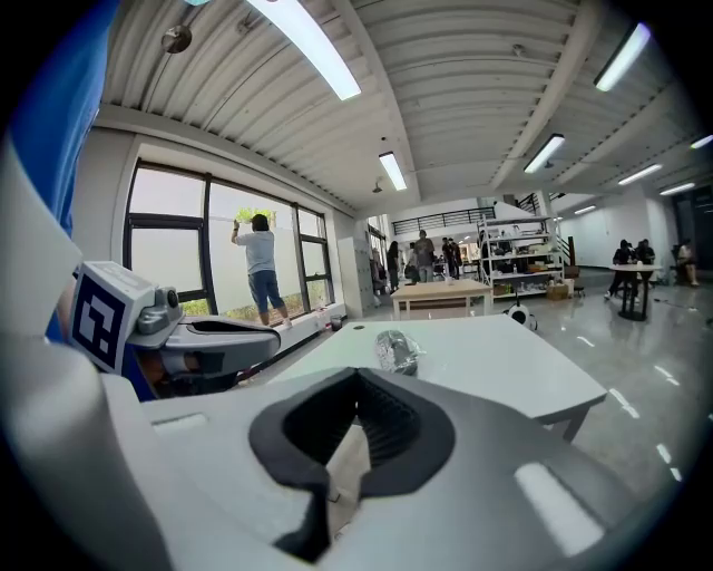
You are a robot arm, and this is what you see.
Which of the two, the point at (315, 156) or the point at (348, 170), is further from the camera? The point at (348, 170) sits farther back.
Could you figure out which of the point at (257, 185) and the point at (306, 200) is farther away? The point at (306, 200), it's more distant.
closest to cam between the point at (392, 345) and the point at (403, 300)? The point at (392, 345), I think.
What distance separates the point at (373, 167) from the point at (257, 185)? About 1.92 m apart.
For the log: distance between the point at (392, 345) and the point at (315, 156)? It comes to 2.69 m.
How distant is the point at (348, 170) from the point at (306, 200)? I get 0.95 m.
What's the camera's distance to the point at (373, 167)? The depth is 2.58 m.
